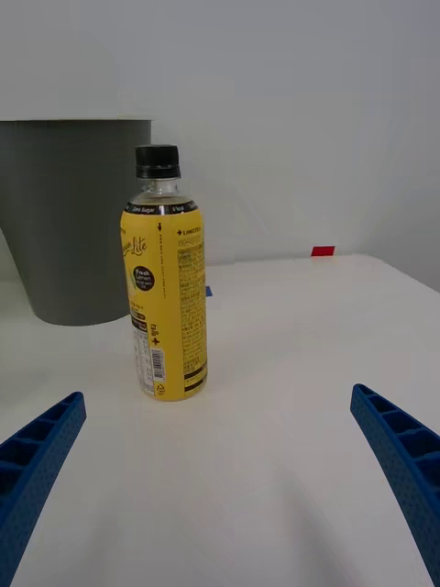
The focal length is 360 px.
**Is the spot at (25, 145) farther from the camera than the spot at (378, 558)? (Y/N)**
Y.

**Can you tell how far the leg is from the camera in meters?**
Can't see any leg.

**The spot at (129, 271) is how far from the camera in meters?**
0.270

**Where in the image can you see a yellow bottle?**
(165, 275)

